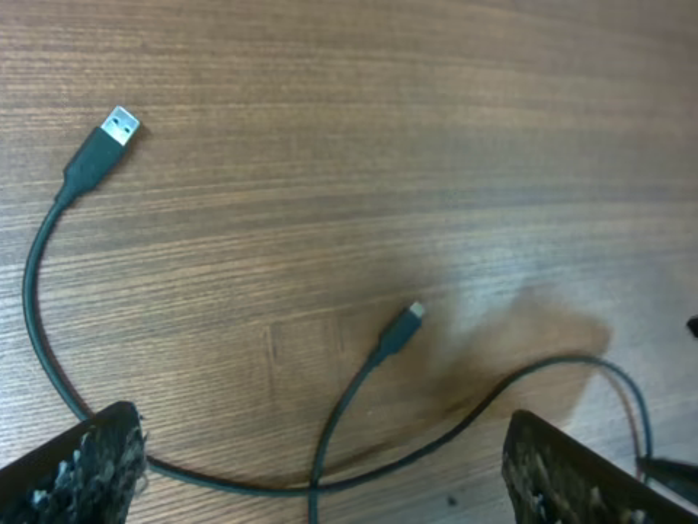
**What's the camera's distance to the USB plug located at (103, 147)? Give it in inches. Digits only.**
8.0

